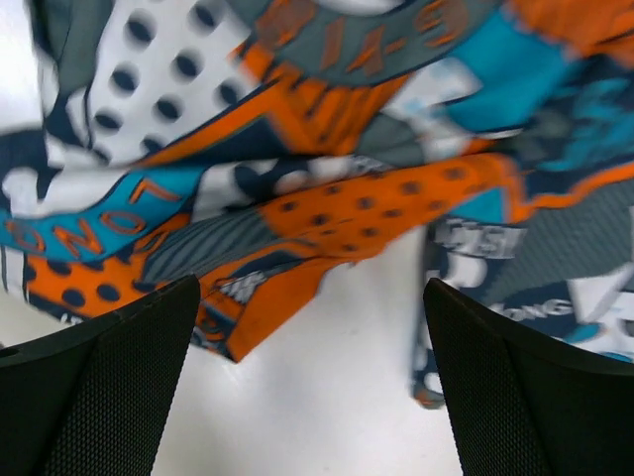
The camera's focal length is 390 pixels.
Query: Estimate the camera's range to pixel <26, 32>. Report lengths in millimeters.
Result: 181 mm
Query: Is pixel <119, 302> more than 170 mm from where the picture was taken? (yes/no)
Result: yes
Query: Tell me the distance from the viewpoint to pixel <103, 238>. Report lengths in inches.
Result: 7.8 in
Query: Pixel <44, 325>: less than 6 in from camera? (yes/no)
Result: no
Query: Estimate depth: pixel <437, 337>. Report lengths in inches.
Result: 5.1 in
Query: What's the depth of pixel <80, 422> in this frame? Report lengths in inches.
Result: 3.1 in
